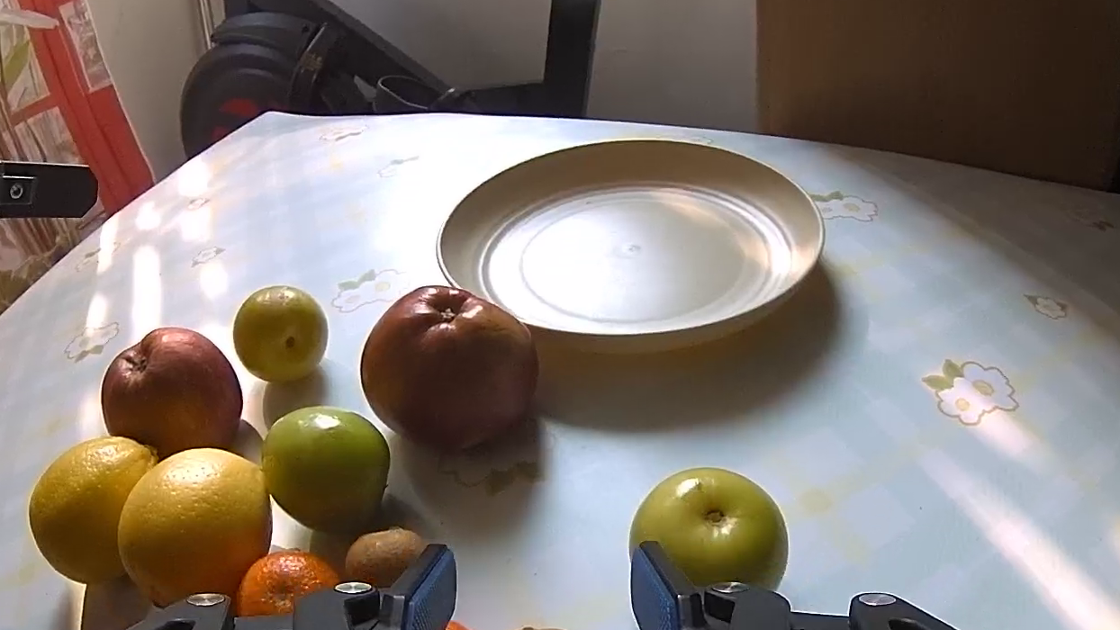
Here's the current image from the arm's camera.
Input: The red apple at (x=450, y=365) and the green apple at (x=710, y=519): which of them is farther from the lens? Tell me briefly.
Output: That's the red apple.
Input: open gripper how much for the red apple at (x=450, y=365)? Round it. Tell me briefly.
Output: I'd put it at 7 cm.
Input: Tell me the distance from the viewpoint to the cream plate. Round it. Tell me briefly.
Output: Its depth is about 35 cm.
